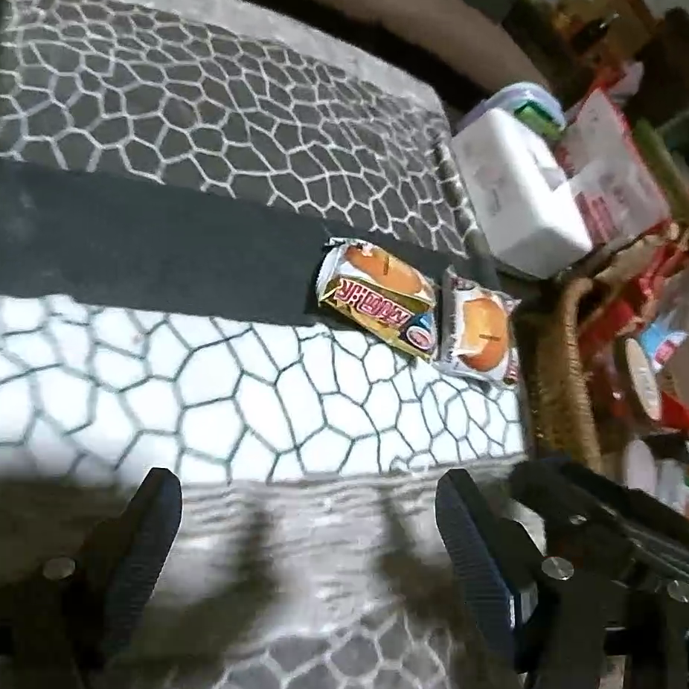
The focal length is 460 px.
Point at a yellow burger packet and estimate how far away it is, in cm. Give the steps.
Position in the image: (376, 299)
Opposite edges: (321, 262), (435, 325)
Size in the image = √((435 − 321)² + (325 − 262)²) = 130 px
True size ≈ 8.9 cm
Distance from the camera = focal length × true size / size in the image = 460 × 8.9 / 130 = 31.5 cm
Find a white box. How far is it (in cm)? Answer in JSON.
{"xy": [522, 190], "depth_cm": 38.7}
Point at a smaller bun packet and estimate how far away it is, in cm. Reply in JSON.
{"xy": [480, 338], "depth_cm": 33.8}
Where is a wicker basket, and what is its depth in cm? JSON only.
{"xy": [562, 361], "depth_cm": 34.7}
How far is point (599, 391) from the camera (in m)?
0.382
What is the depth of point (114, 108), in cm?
27.3
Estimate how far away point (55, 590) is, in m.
0.065
